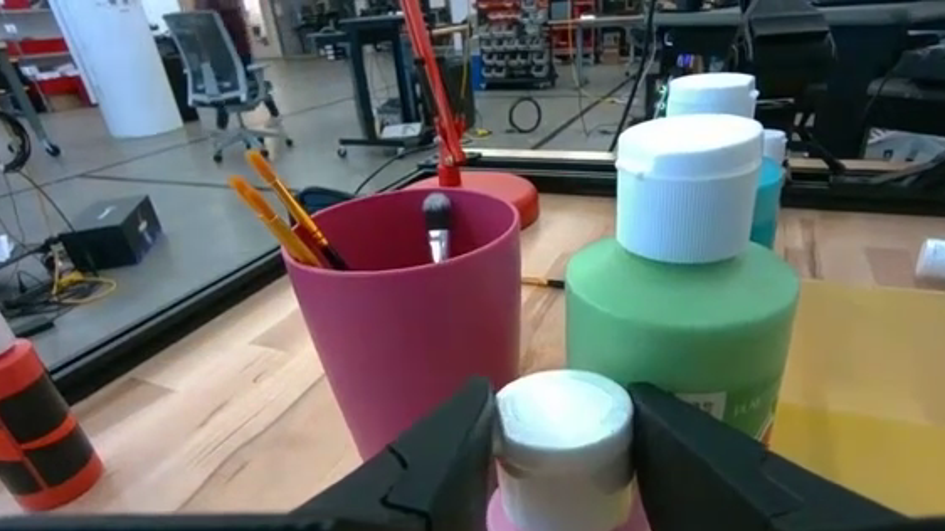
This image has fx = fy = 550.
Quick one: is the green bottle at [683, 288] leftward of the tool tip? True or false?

false

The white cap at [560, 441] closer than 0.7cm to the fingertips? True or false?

false

